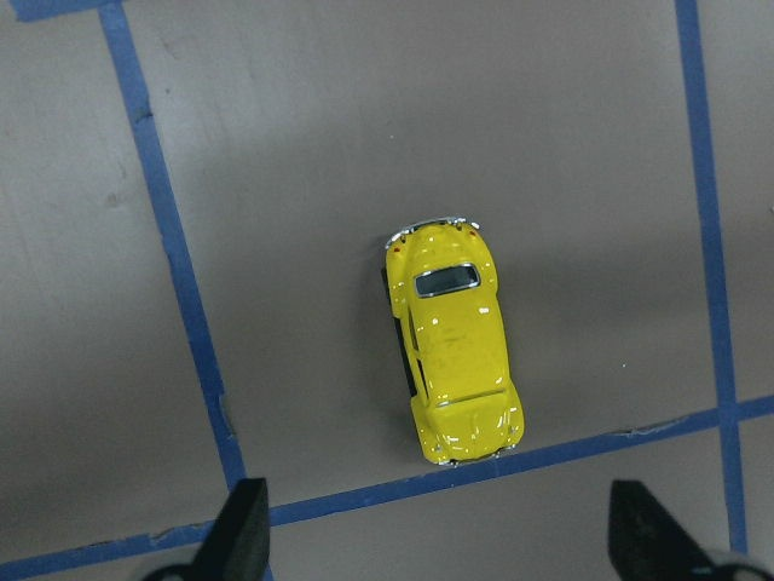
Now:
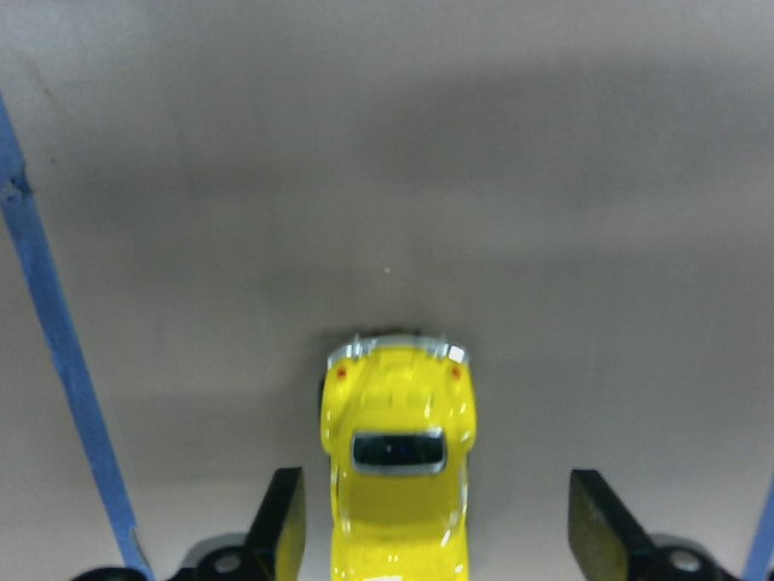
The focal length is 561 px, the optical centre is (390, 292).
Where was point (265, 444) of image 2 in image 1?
[321, 299]
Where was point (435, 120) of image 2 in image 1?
[409, 31]
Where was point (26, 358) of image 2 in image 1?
[142, 247]
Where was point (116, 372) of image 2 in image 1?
[208, 249]
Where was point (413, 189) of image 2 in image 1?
[401, 79]
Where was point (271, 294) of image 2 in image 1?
[316, 170]
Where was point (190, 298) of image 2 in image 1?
[260, 180]
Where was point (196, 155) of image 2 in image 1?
[260, 75]
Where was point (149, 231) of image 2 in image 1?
[230, 133]
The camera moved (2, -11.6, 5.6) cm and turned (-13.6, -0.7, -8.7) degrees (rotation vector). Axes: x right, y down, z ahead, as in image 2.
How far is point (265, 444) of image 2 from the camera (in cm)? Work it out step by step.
In image 1: (321, 299)
Lens distortion: small
Without the rotation = (321, 299) rotated by (13.6, 0.7, 8.7) degrees = (336, 154)
Parallax in y = 154 - 444 = -290 px
Pixels from centre = 154 - 292 = -138 px
Depth = (focal length * move down - pixels from centre * move ahead) / parallax = (561 * (-11.6) - (-138) * 5.6) / (-290) = (-6507.6 - (-772.8)) / (-290) = -5734.8 / (-290) = 19.8 cm
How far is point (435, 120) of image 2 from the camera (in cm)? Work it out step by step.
In image 1: (409, 31)
Lens distortion: small
Without the rotation = (409, 31) rotated by (13.6, 0.7, 8.7) degrees = (476, -147)
Parallax in y = -147 - 120 = -267 px
Pixels from centre = -147 - 292 = -439 px
Depth = (focal length * move down - pixels from centre * move ahead) / parallax = (561 * (-11.6) - (-439) * 5.6) / (-267) = (-6507.6 - (-2458.4)) / (-267) = -4049.2 / (-267) = 15.2 cm
